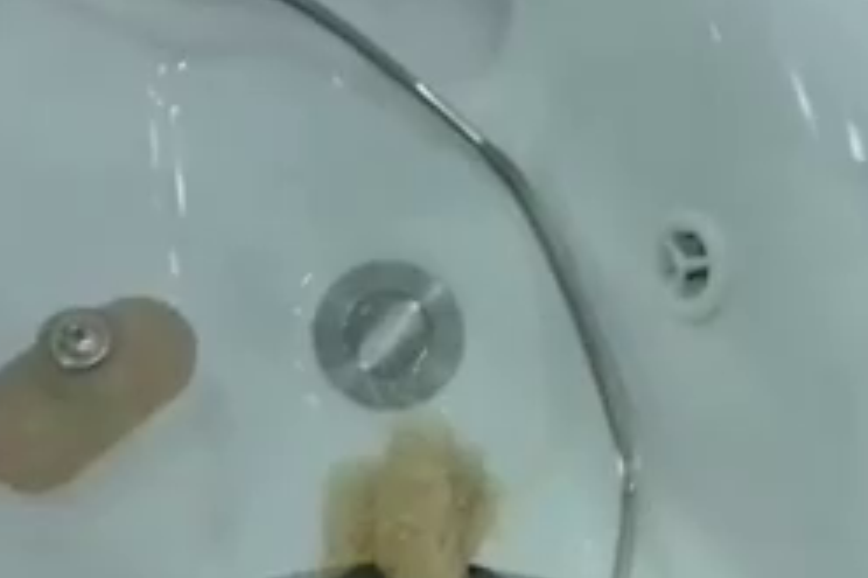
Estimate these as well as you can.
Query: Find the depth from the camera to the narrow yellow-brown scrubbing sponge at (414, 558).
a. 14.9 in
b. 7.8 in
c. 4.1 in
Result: c.
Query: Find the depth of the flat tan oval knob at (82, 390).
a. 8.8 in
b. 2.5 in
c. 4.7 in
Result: c.
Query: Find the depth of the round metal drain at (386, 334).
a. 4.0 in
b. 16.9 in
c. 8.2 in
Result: c.
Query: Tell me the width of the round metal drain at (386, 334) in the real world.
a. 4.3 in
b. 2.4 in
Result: b.
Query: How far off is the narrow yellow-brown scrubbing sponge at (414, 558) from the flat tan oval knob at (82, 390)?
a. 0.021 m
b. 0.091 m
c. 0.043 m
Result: b.
